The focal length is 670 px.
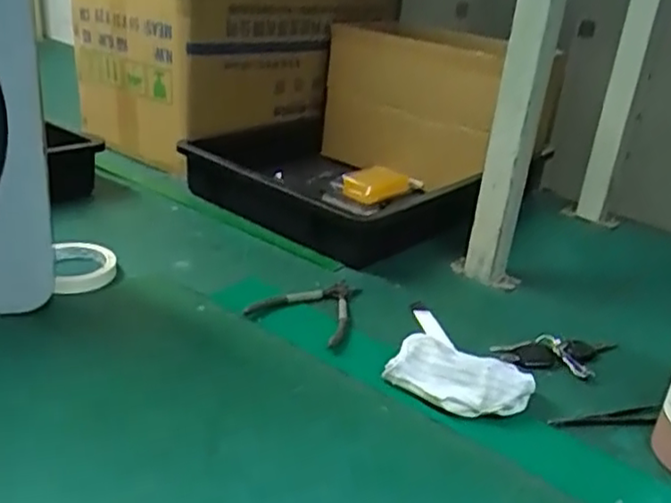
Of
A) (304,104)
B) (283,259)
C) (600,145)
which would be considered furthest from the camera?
(304,104)

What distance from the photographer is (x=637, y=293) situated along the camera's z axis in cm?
92.2

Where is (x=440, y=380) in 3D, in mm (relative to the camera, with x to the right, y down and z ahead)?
(95, 117, 609)

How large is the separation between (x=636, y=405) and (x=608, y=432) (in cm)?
5.8

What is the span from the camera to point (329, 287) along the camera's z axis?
77.8 cm

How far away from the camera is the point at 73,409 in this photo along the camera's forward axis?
1.785 feet

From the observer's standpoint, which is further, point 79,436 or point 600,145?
point 600,145

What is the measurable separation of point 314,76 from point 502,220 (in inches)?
20.34

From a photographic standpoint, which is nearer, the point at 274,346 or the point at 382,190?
the point at 274,346

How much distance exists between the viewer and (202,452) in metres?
0.522

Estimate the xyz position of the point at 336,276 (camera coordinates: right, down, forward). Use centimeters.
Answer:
(0.2, 3.0, 81.1)

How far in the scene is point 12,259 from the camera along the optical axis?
2.112 feet

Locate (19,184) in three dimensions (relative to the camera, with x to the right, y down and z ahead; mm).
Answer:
(-310, -66, 657)

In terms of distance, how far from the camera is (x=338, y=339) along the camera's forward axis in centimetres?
68.5

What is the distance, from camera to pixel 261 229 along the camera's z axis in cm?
89.0

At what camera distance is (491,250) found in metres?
0.832

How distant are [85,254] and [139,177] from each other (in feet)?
0.992

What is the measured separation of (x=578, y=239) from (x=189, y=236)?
0.569 metres

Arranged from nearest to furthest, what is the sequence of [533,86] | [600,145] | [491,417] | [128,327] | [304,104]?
[491,417] < [128,327] < [533,86] < [600,145] < [304,104]

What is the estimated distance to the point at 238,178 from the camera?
889 mm

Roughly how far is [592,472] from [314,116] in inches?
31.59

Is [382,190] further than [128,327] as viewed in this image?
Yes

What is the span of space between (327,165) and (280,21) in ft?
0.821
